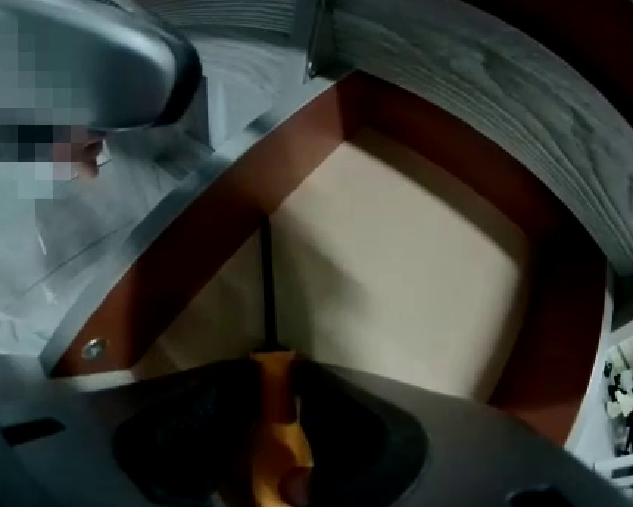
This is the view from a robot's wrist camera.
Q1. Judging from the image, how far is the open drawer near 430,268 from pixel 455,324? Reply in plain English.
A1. About 3 centimetres apart.

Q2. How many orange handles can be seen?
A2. one

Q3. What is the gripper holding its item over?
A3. an open drawer

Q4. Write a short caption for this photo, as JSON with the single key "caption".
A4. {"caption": "A gripper holds an orange-handled screwdriver over an open, empty-looking drawer with brown sides"}

